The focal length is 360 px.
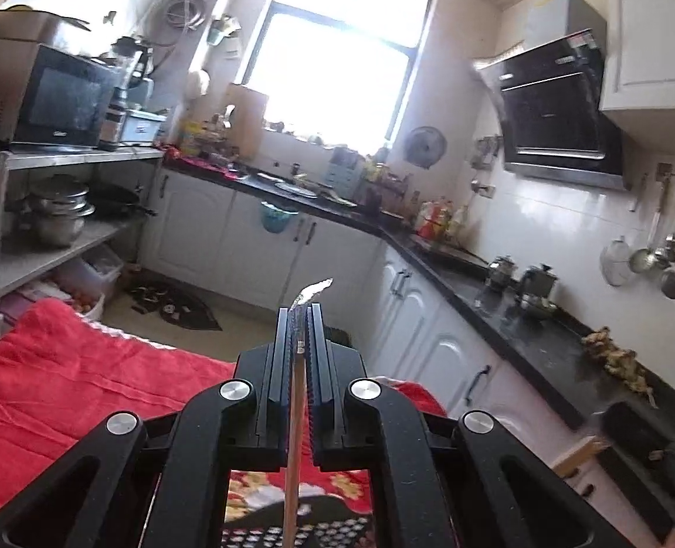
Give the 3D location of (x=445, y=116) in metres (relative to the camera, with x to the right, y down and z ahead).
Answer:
(0.792, -1.081, 2.300)

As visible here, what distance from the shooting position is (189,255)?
6.085 ft

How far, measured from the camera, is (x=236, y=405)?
2.93 inches

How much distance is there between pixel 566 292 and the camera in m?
1.263

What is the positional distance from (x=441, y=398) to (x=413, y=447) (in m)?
1.048

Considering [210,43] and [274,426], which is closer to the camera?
[274,426]

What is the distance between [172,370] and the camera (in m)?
0.534

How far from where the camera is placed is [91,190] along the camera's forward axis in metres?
1.432

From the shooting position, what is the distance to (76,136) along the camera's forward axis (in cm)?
79.7

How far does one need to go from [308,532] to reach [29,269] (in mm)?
1041

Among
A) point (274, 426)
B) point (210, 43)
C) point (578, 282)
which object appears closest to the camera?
point (274, 426)

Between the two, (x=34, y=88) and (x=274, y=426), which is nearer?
(x=274, y=426)

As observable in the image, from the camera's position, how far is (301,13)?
206.2 cm

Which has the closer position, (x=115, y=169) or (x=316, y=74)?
(x=115, y=169)

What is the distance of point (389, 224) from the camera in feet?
6.851

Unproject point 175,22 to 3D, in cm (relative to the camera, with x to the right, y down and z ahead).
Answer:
(-87.3, -139.7, 151.0)

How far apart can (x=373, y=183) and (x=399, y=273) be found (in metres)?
0.889

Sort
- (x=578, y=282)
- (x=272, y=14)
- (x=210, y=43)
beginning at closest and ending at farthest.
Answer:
(x=578, y=282), (x=210, y=43), (x=272, y=14)

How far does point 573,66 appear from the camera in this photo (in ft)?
3.216

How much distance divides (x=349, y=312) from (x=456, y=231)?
31.89 inches

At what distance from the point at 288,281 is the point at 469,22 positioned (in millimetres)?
2316

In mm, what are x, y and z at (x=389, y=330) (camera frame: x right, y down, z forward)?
(228, 247, 1551)

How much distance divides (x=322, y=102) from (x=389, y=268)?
1289mm
